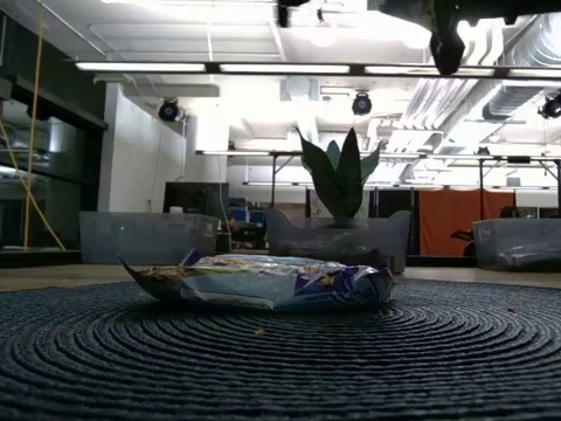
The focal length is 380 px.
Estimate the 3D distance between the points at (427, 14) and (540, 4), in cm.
11.7
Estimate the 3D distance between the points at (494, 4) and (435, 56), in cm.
10.0
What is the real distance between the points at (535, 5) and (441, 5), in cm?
9.7
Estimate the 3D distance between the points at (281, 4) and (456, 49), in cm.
25.7
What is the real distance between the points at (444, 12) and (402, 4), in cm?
4.8
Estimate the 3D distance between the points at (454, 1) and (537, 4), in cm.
8.4
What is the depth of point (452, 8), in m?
0.417
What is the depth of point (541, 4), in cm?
40.0
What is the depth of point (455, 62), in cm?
46.1
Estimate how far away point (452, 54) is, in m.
0.448
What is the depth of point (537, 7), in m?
0.405
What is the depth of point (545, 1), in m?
0.398
